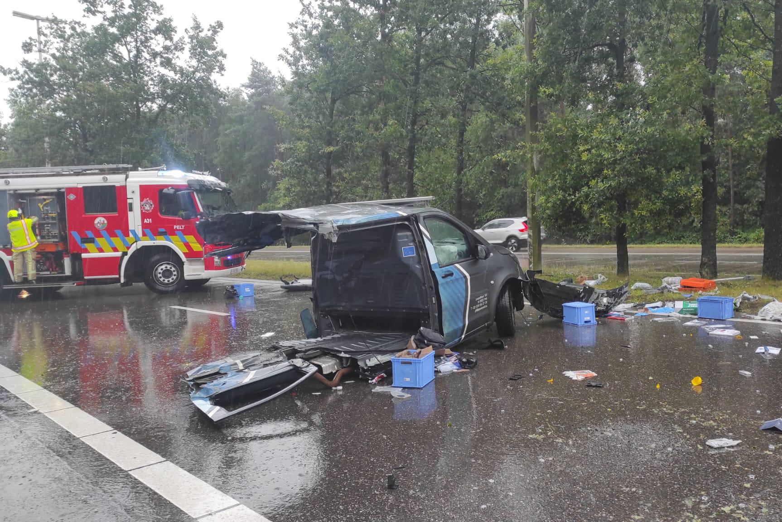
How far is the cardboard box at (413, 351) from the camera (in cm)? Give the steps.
Edges: (394, 355), (433, 351)
True size ≈ 38.4 cm
Apparent size = √((433 − 394)² + (355 − 351)²) = 39 px
Focal length ≈ 580 px
Distance from the camera = focal length × true size ÷ apparent size = 580 × 38.4 ÷ 39 = 571.1 cm
